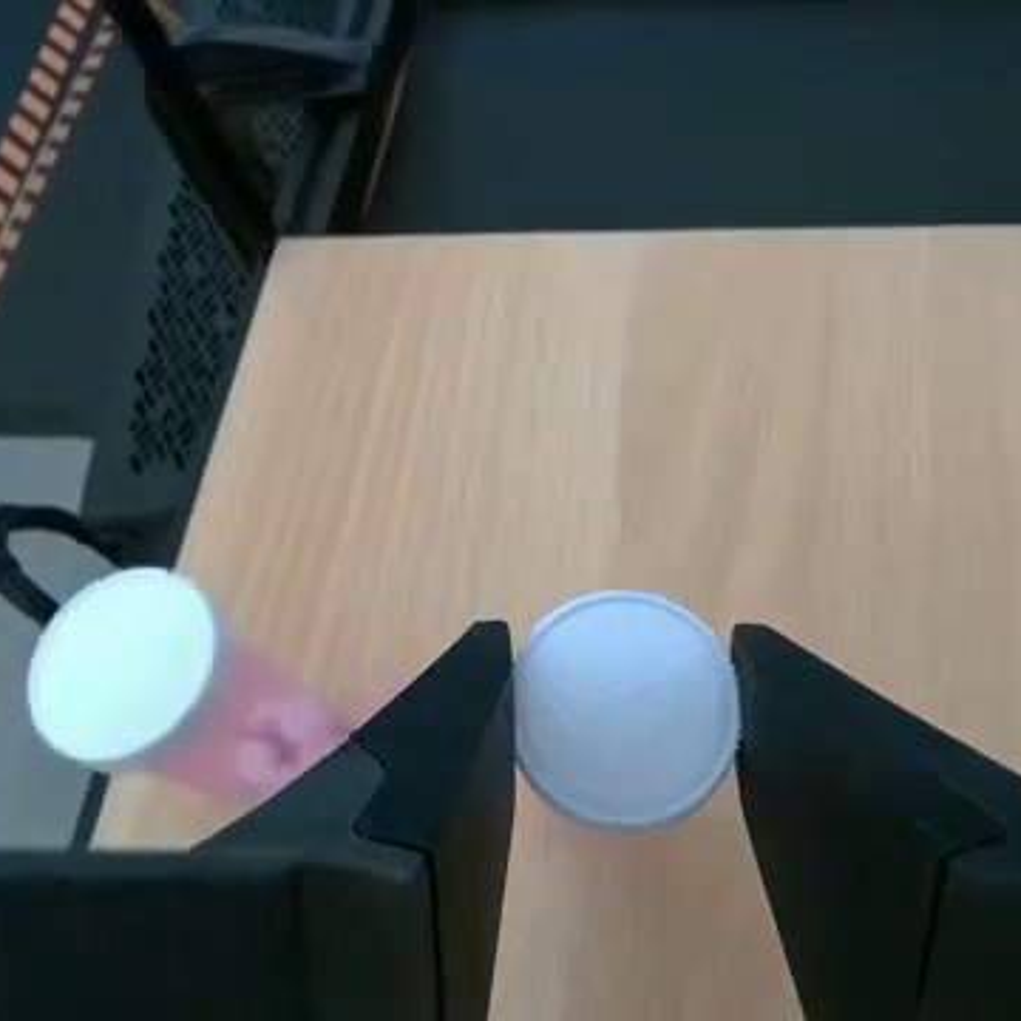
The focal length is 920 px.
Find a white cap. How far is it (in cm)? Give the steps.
Location: (622, 676)
Endpoints: (626, 594), (626, 826)
Apparent span = 826 - 594 = 232 px
Physical span ≈ 2.6 cm
Depth = focal length × physical span / apparent span = 920 × 2.6 / 232 = 10.3 cm
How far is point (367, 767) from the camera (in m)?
0.07
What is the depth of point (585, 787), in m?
0.10
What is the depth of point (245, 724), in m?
0.14
